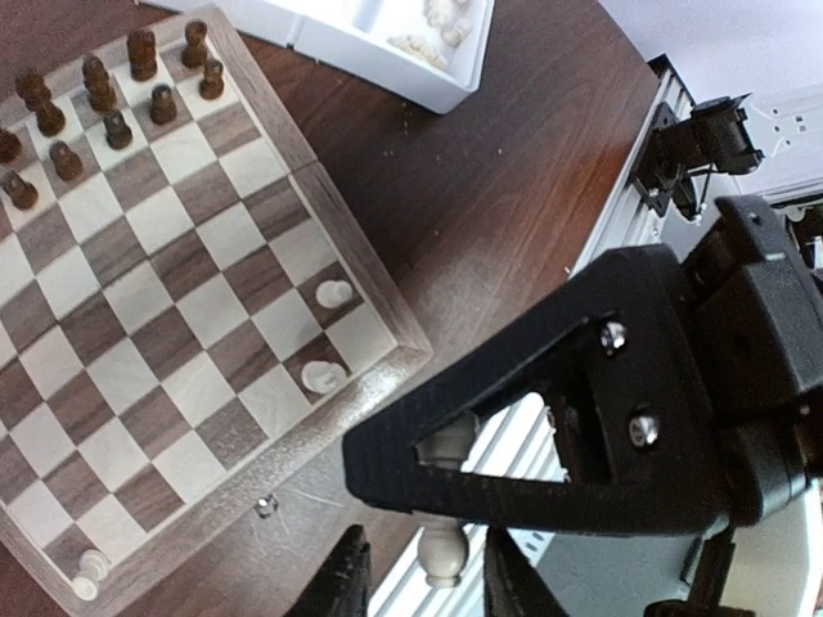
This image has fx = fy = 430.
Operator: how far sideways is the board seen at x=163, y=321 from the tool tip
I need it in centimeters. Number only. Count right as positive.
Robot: -13.8
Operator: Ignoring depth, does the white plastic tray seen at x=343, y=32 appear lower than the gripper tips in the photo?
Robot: no
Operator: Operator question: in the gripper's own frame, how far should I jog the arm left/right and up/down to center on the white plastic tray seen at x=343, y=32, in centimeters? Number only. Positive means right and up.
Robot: -5.7, 16.2
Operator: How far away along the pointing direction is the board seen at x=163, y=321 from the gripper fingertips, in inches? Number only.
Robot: 4.6
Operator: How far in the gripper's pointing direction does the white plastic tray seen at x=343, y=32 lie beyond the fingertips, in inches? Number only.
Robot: 9.3
